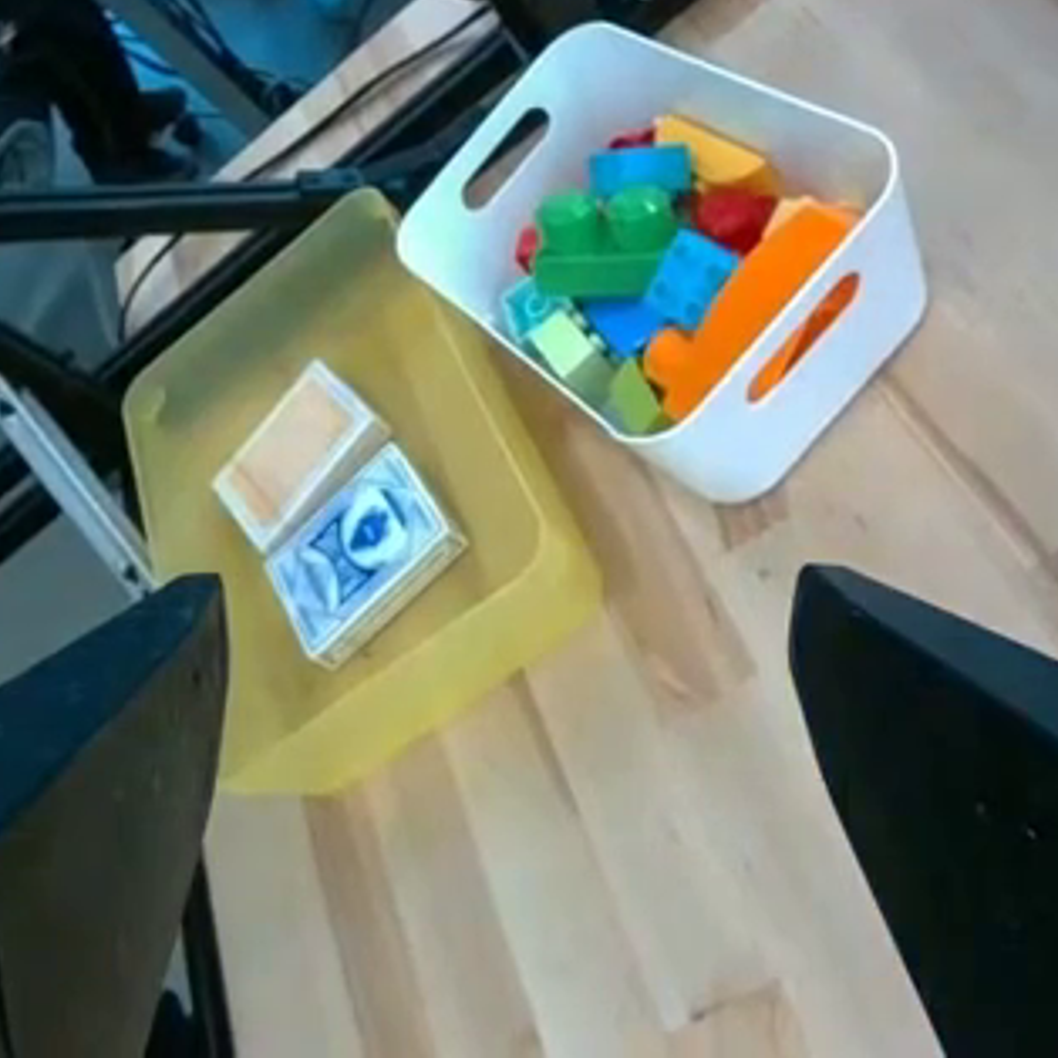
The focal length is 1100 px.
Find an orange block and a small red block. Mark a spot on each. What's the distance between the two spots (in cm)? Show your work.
Orange block: pixel (685, 365), depth: about 41.7 cm
Small red block: pixel (729, 217), depth: about 44.8 cm
Offset across the image: about 6.8 cm
Depth offset = 44.8 - 41.7 = 3.1 cm
Straight-line distance = sqrt(offset across the image^2 + depth offset^2) = sqrt(6.8^2 + 3.1^2) = 7.5 cm
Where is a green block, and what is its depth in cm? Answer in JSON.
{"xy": [564, 348], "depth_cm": 47.4}
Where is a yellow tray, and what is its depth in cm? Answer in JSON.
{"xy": [335, 304], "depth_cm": 60.3}
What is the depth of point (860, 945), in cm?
34.5
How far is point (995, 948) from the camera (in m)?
0.08
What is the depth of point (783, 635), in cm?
40.3
